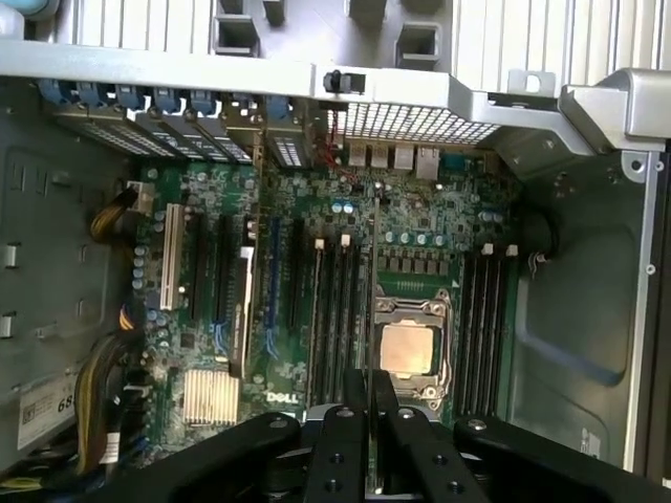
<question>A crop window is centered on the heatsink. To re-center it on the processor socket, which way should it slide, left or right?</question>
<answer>Right.</answer>
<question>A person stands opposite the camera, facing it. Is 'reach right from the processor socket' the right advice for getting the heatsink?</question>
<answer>Yes.</answer>
